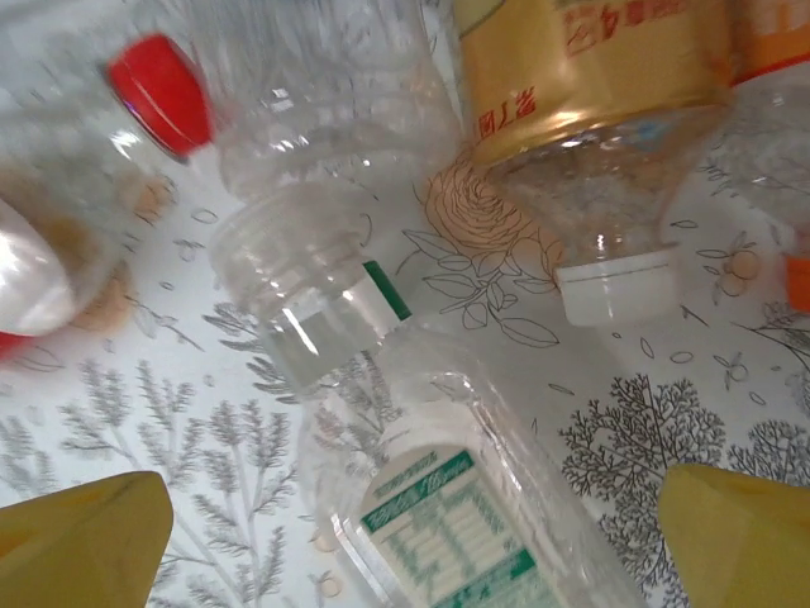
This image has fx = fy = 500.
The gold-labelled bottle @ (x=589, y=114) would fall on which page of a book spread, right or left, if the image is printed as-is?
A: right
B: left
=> A
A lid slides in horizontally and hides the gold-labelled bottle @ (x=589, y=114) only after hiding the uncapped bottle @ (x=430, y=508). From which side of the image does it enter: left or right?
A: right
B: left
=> B
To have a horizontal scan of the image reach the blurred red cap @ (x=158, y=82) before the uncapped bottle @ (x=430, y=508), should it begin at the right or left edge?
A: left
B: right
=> A
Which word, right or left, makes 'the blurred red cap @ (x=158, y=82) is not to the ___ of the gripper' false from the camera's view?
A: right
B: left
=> B
